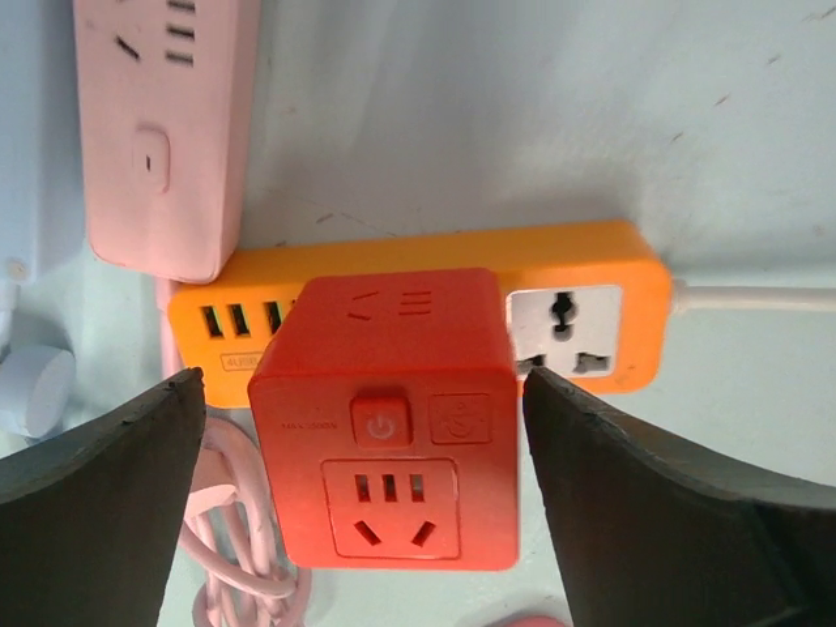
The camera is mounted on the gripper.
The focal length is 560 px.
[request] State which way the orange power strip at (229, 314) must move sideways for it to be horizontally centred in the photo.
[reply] Right
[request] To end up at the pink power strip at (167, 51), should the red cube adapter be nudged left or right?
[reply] Left
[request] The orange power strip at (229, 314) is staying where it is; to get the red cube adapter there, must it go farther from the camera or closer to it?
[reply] Farther
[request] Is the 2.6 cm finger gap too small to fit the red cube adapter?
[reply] Yep
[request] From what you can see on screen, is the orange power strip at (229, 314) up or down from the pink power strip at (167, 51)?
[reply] Down
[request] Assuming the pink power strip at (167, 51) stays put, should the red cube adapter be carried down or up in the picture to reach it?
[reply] Up
